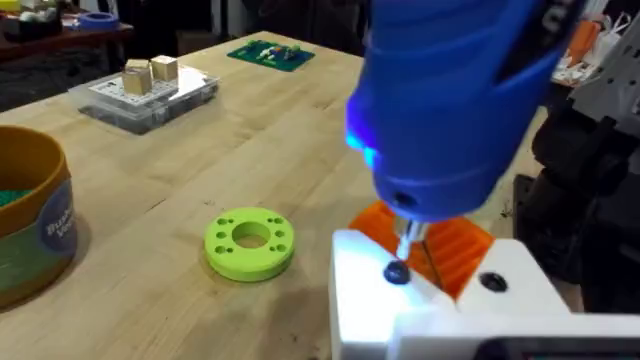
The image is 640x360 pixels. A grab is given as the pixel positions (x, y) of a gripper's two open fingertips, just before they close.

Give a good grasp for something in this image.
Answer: [[246, 246], [302, 232]]

